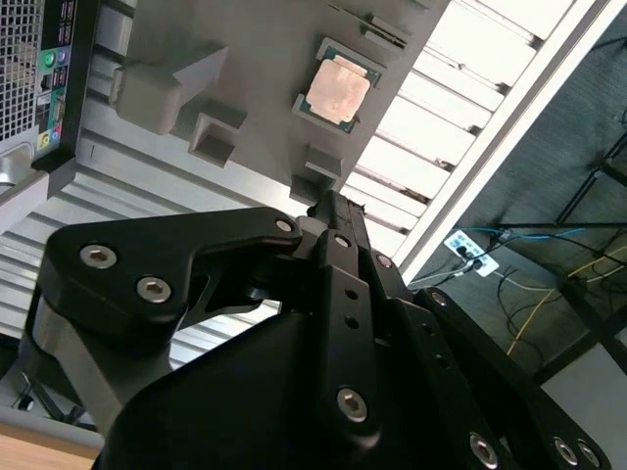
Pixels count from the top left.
Prompt: Estimate how far from the lens the cpu at x=338, y=90 is. Tell me briefly.
Response: Close to 0.314 meters.

Prompt: Estimate the camera's range to the surface at x=146, y=215. Answer in a sentence.
Response: Its depth is about 0.410 meters.

Prompt: Distance of the surface at x=77, y=349 from the lens? Answer in a sentence.
Response: I'd say 0.068 meters.

Prompt: Could you work out the distance between the surface at x=403, y=433 and the cpu at x=338, y=90? Tell me briefly.
Response: Close to 0.288 meters.

Prompt: What's the distance to the surface at x=80, y=105 from the camera position? Tell me briefly.
Response: Maybe 0.332 meters.

Prompt: Give me the depth of the surface at x=596, y=162. Tell me briefly.
Response: 1.203 meters or so.

Prompt: For the surface at x=579, y=346 and the surface at x=403, y=433, whose distance to the camera is larger? Answer in a sentence.
Response: The surface at x=579, y=346 is further.

